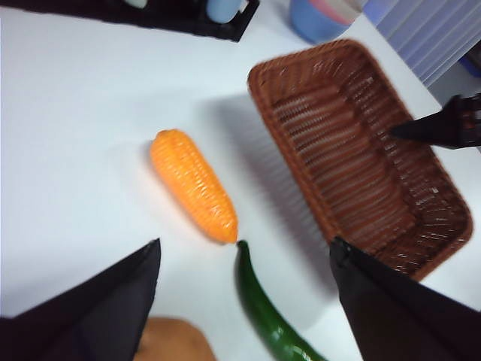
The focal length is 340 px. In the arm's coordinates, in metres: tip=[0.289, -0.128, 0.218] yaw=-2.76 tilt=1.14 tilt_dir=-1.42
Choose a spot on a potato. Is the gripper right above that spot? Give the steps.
Potato: pixel (173, 342)
Spot straight below the gripper: (153, 344)
Error right in the picture ≈ 0.013 m
Error up in the picture ≈ 0.003 m
Picture right, in the arm's axes = (cos(yaw), sin(yaw)) = (cos(-2.76), sin(-2.76)) = (-0.928, -0.372)
Picture up, in the arm's axes = (-sin(yaw), cos(yaw)) = (0.372, -0.928)
Move = error right · picture right + error up · picture up = 0.013 · (-0.928, -0.372) + 0.003 · (0.372, -0.928) = (-0.011, -0.008) m
New position = tip + move = (0.289, -0.128) + (-0.011, -0.008) = (0.278, -0.136) m
Length of the move = √((-0.011)² + (-0.008)²) = 0.014 m
Lined up (within 0.02 m)? 0.014 < 0.02, so yes
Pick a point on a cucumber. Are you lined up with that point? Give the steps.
Cucumber: pixel (267, 308)
Spot straight below the gripper: (153, 344)
Error right in the picture ≈ 0.106 m
Error up in the picture ≈ 0.053 m
Picture right, in the arm's axes = (cos(yaw), sin(yaw)) = (cos(-2.76), sin(-2.76)) = (-0.928, -0.372)
Picture up, in the arm's axes = (-sin(yaw), cos(yaw)) = (0.372, -0.928)
Move = error right · picture right + error up · picture up = 0.106 · (-0.928, -0.372) + 0.053 · (0.372, -0.928) = (-0.079, -0.089) m
New position = tip + move = (0.289, -0.128) + (-0.079, -0.089) = (0.210, -0.217) m
Length of the move = √((-0.079)² + (-0.089)²) = 0.119 m
Lined up (within 0.02 m)? 0.119 ≥ 0.02, so no
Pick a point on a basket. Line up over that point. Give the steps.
Basket: pixel (361, 165)
Spot straight below the gripper: (153, 344)
Error right in the picture ≈ 0.239 m
Error up in the picture ≈ 0.259 m
Picture right, in the arm's axes = (cos(yaw), sin(yaw)) = (cos(-2.76), sin(-2.76)) = (-0.928, -0.372)
Picture up, in the arm's axes = (-sin(yaw), cos(yaw)) = (0.372, -0.928)
Move = error right · picture right + error up · picture up = 0.239 · (-0.928, -0.372) + 0.259 · (0.372, -0.928) = (-0.125, -0.329) m
New position = tip + move = (0.289, -0.128) + (-0.125, -0.329) = (0.164, -0.457) m
Length of the move = √((-0.125)² + (-0.329)²) = 0.352 m
Lined up already (within 0.02 m)? 0.352 ≥ 0.02, so no
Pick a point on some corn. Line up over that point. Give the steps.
Corn: pixel (195, 183)
Spot straight below the gripper: (153, 344)
Error right in the picture ≈ 0.016 m
Error up in the picture ≈ 0.152 m
Picture right, in the arm's axes = (cos(yaw), sin(yaw)) = (cos(-2.76), sin(-2.76)) = (-0.928, -0.372)
Picture up, in the arm's axes = (-sin(yaw), cos(yaw)) = (0.372, -0.928)
Move = error right · picture right + error up · picture up = 0.016 · (-0.928, -0.372) + 0.152 · (0.372, -0.928) = (0.042, -0.147) m
New position = tip + move = (0.289, -0.128) + (0.042, -0.147) = (0.331, -0.275) m
Length of the move = √(0.042² + (-0.147)²) = 0.153 m
Lined up already (within 0.02 m)? 0.153 ≥ 0.02, so no
